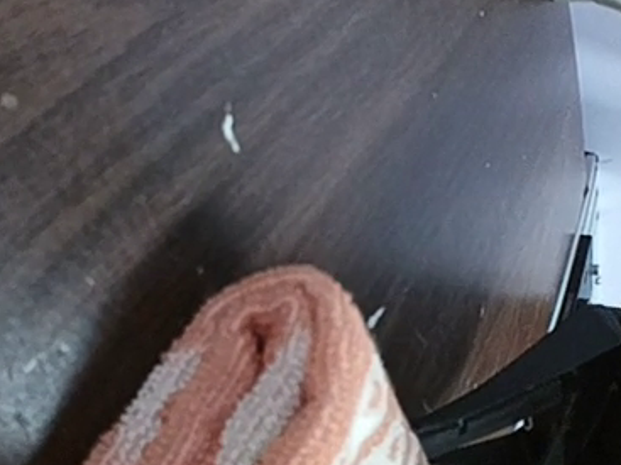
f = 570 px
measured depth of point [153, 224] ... 8.3 cm
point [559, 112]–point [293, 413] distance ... 33.3 cm
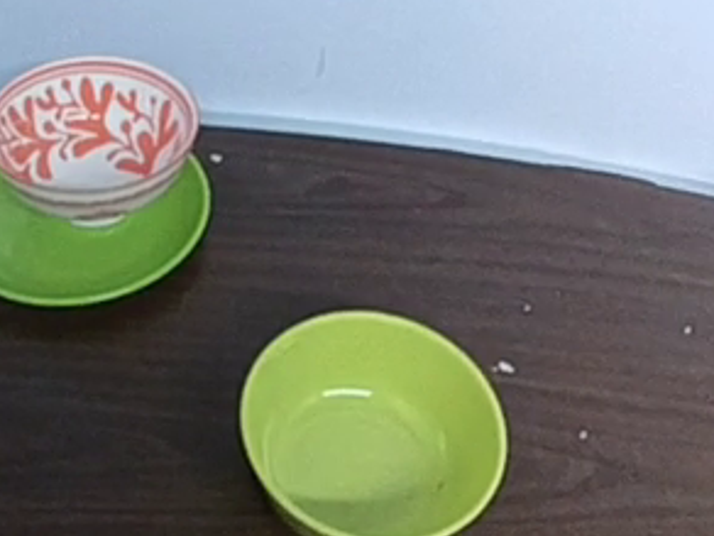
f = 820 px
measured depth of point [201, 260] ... 44.4 cm
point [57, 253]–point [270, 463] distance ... 17.0 cm
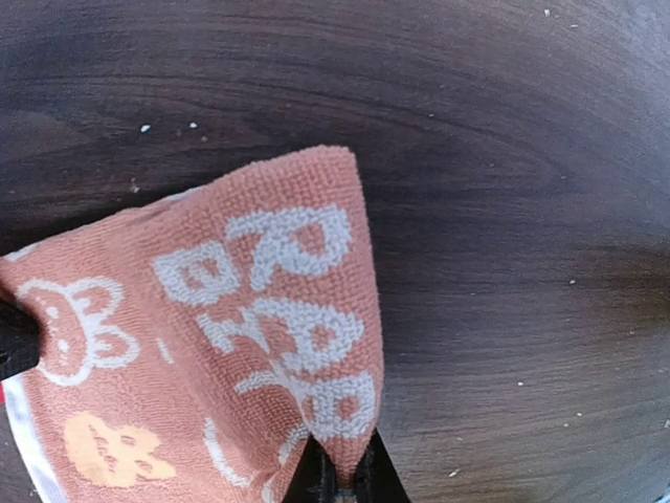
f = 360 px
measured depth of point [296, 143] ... 13.7 cm
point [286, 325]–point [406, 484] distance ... 13.3 cm
